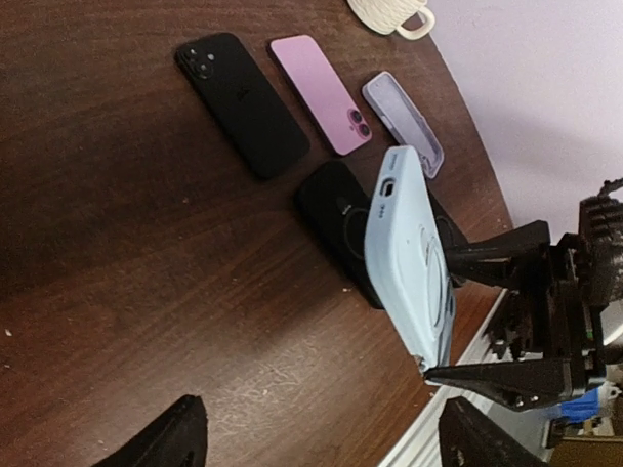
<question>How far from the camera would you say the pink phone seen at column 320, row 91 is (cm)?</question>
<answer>Roughly 34.8 cm.</answer>
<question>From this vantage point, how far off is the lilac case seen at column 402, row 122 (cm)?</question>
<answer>Roughly 43.1 cm from the viewpoint.</answer>
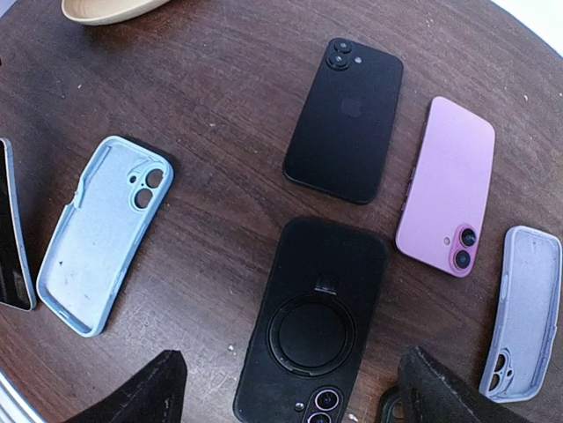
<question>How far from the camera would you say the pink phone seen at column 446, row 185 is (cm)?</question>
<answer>Roughly 21.0 cm.</answer>
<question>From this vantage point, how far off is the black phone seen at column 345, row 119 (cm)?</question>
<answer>Roughly 22.0 cm from the viewpoint.</answer>
